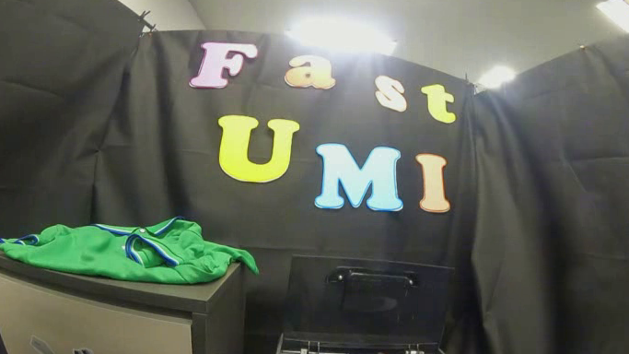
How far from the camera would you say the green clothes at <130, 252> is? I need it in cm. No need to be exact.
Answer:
33 cm.
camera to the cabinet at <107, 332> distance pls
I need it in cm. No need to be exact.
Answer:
23 cm.
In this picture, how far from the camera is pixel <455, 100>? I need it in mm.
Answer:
1512 mm.
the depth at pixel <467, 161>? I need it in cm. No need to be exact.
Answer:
137 cm.
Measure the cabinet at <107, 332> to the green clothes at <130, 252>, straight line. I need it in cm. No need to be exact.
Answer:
12 cm.
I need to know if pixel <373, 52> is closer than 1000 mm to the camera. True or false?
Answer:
False.
